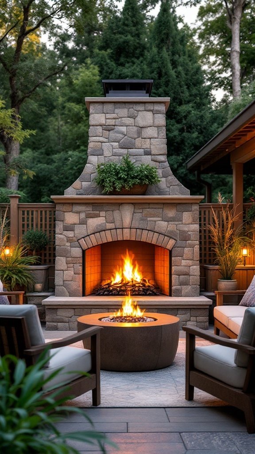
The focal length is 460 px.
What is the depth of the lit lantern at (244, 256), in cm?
752.7
